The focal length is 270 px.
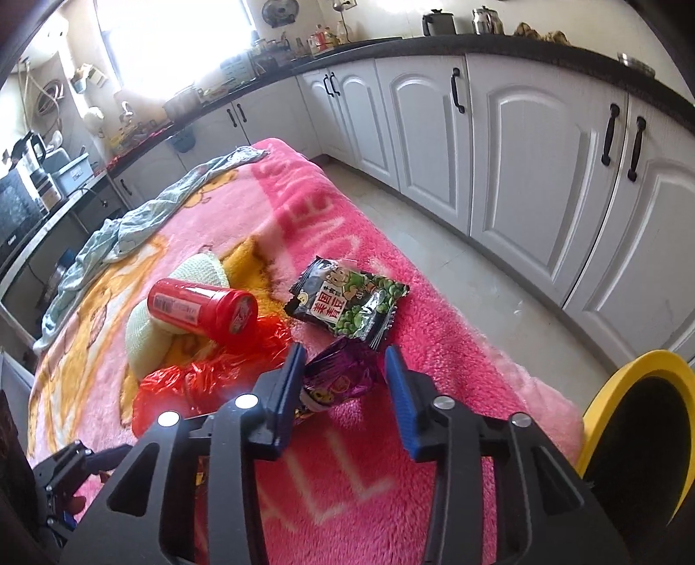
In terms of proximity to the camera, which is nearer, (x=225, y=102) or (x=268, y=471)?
(x=268, y=471)

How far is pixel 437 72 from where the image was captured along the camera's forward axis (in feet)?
1.662

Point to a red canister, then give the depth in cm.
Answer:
(200, 311), 13.6 cm

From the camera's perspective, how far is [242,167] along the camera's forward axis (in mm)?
446

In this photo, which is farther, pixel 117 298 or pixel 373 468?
pixel 117 298

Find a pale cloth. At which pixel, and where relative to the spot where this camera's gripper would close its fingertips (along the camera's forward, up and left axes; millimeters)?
[130, 217], offset (313, 192, 489)

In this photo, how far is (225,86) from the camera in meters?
1.345

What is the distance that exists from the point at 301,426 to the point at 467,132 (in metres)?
0.741

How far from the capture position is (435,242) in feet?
3.233

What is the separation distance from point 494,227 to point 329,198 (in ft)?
2.047

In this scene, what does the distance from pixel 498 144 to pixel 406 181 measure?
20.38 inches

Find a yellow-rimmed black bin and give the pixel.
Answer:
[639,434]

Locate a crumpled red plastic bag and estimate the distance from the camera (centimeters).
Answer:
[208,378], 11.9 centimeters

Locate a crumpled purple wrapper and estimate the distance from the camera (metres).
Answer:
[342,373], 0.122 metres

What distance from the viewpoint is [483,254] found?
873mm

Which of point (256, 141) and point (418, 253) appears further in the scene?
point (256, 141)

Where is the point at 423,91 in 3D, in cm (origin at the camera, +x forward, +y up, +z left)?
(60.2, 57.0, -22.8)

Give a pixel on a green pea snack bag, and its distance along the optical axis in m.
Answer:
(347, 299), 0.174 m

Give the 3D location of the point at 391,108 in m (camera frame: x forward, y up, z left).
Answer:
(0.780, 0.628, -0.163)

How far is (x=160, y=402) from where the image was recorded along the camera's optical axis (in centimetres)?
10.4

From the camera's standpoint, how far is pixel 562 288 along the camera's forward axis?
0.533 metres

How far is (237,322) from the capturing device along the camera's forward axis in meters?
0.138

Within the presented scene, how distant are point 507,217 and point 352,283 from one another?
65.4 cm
